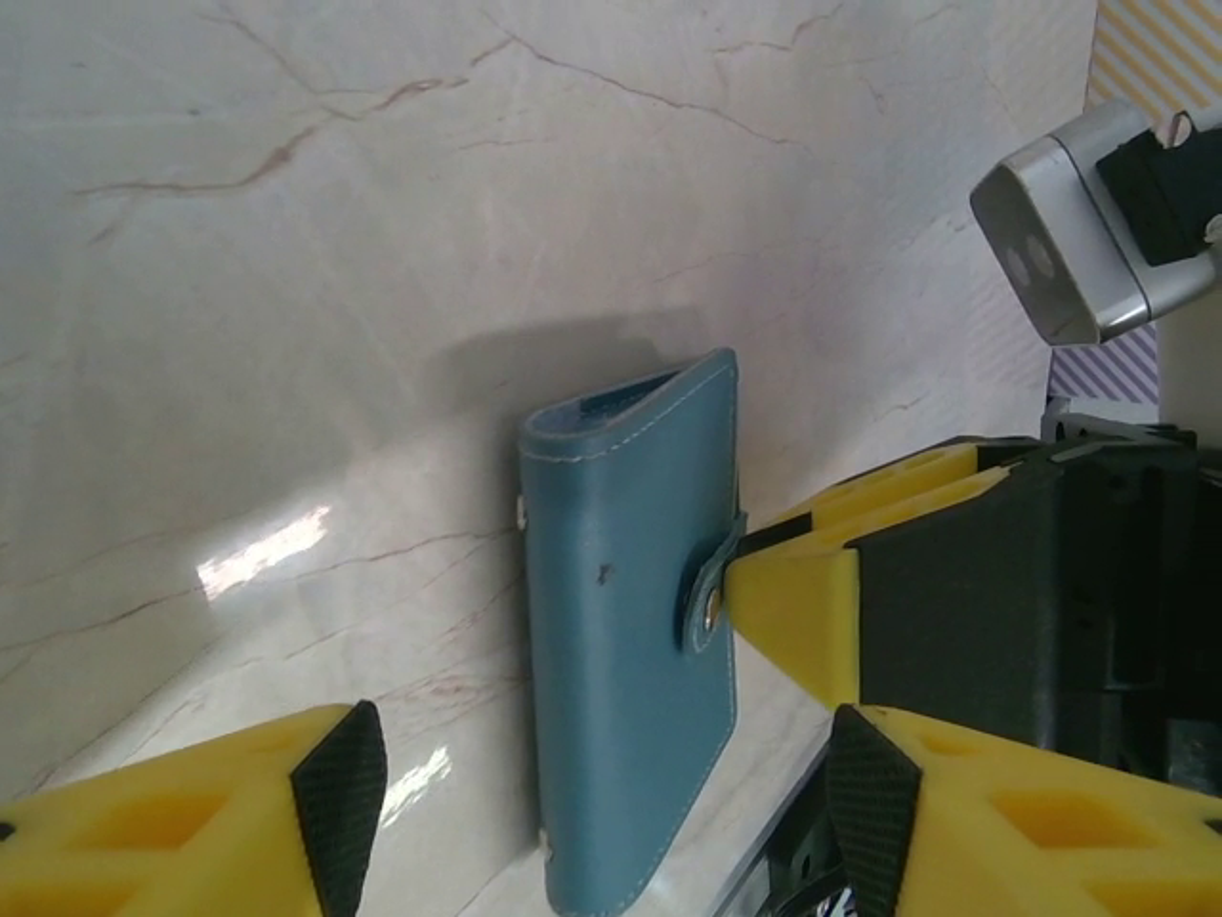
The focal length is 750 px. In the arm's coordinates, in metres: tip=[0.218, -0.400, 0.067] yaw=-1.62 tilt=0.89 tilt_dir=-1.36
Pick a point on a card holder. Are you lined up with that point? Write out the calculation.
Card holder: at (631, 476)
Spot straight below the gripper: (378, 629)
Error right in the picture ≈ 0.038 m
Error up in the picture ≈ 0.022 m
Picture right, in the arm's axes = (cos(yaw), sin(yaw)) = (cos(-1.62), sin(-1.62)) = (-0.049, -0.999)
Picture up, in the arm's axes = (-sin(yaw), cos(yaw)) = (0.999, -0.049)
Move = error right × picture right + error up × picture up = 0.038 × (-0.049, -0.999) + 0.022 × (0.999, -0.049) = (0.020, -0.039) m
Goal = tip + move = (0.218, -0.400) + (0.020, -0.039) = (0.238, -0.439) m
Length of the move = √(0.020² + (-0.039)²) = 0.044 m
Lined up (within 0.02 m)? 0.044 ≥ 0.02, so no
